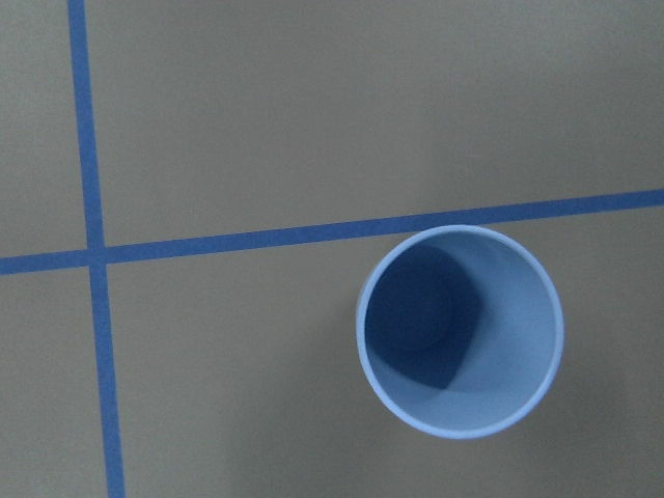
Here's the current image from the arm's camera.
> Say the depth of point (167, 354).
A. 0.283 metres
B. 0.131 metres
A
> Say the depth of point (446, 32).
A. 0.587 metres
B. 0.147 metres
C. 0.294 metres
C
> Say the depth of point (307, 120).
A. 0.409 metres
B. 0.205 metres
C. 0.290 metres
C
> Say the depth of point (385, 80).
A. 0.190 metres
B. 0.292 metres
B
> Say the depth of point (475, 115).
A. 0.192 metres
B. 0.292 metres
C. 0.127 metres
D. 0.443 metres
B
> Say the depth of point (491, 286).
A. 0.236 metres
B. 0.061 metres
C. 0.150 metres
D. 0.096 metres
A
